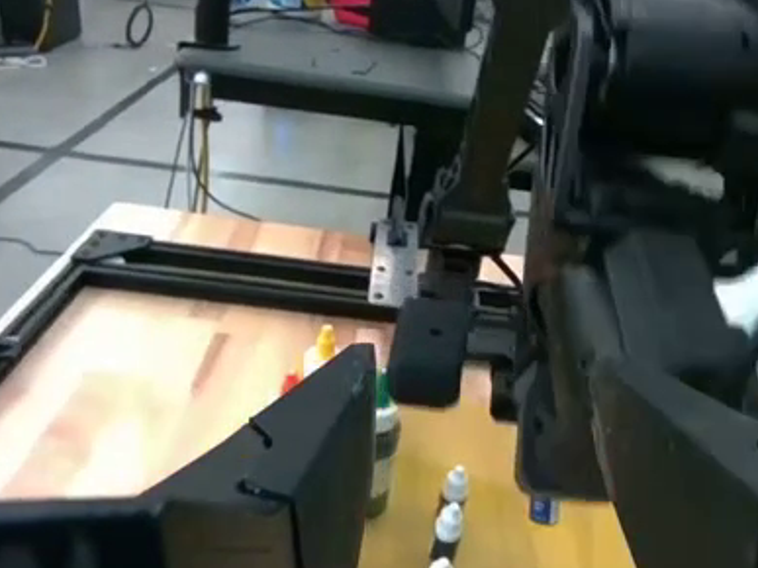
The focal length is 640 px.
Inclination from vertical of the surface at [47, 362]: 90 degrees
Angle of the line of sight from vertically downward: 56 degrees
